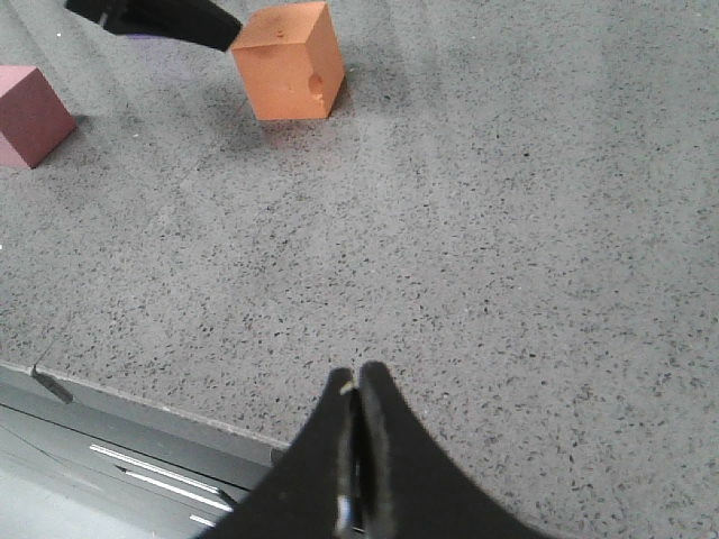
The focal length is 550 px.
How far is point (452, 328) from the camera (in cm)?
27.8
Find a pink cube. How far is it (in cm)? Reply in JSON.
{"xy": [36, 120], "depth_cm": 46.0}
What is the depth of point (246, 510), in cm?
6.6
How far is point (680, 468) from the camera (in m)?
0.22
